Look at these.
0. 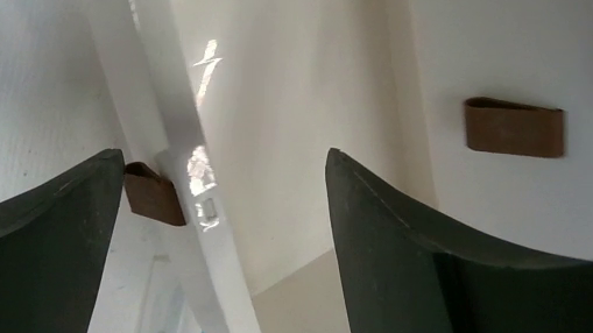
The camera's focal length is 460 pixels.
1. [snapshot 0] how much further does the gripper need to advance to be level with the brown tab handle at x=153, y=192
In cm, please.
1.0 centimeters ahead.
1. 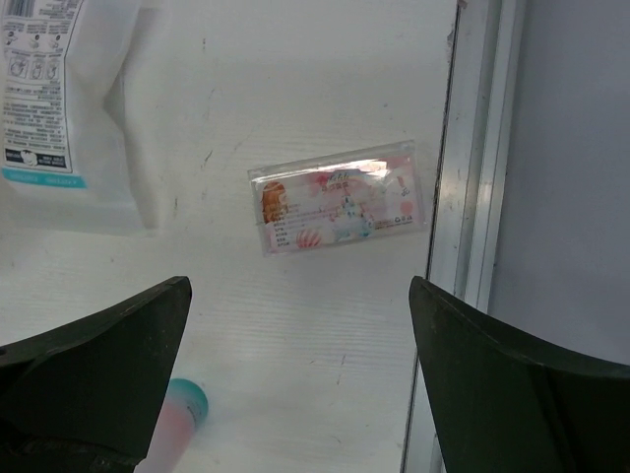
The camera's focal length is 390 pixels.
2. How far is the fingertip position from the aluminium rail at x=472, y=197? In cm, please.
The gap is 18.8 centimeters.
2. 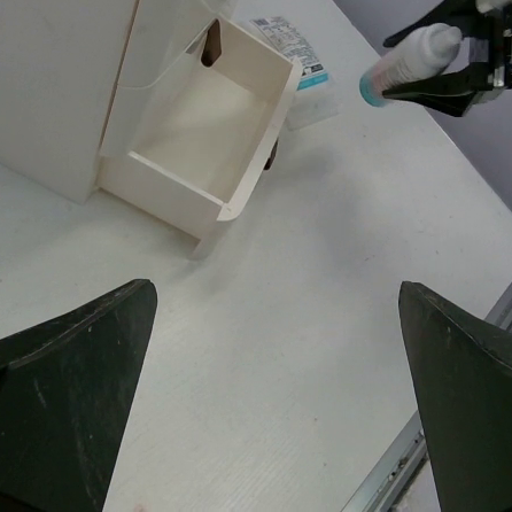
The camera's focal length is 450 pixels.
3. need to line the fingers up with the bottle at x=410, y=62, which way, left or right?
My answer: right.
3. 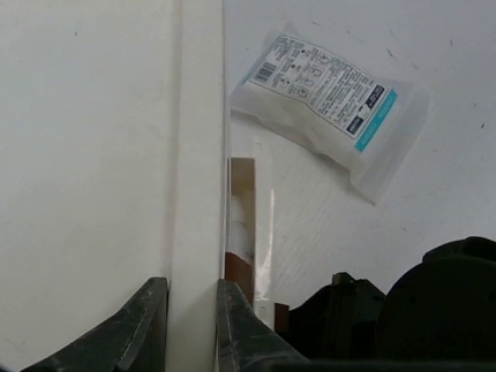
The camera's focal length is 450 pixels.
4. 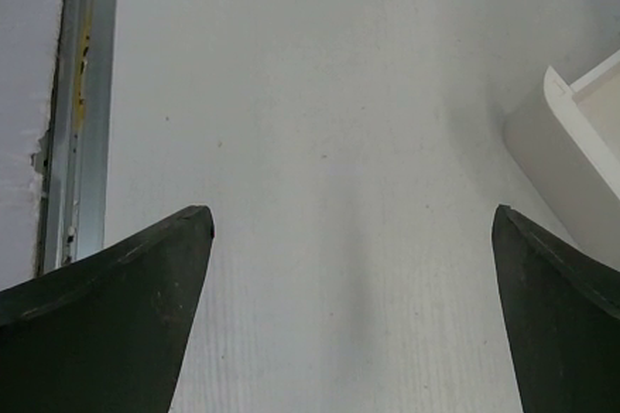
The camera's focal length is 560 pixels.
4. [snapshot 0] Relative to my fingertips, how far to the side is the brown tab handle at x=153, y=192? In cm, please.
Just about 3.0 centimeters to the left.
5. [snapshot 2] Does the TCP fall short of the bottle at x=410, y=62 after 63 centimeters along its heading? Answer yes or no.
No
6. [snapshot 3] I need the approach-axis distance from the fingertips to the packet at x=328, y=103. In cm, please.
The packet at x=328, y=103 is 24.8 centimeters ahead.
